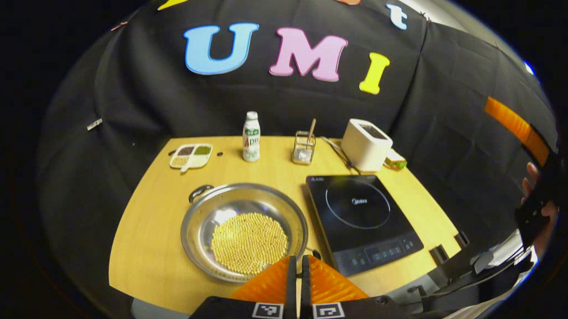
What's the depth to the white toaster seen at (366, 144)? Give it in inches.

23.9 inches

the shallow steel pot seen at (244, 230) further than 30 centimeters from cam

yes

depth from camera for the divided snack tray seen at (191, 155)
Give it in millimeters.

639 millimeters

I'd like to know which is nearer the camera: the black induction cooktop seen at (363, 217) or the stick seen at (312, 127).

the black induction cooktop

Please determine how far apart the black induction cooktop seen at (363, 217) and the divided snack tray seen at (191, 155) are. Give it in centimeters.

64.9 centimeters

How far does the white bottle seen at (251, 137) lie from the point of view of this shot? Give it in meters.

0.605 meters

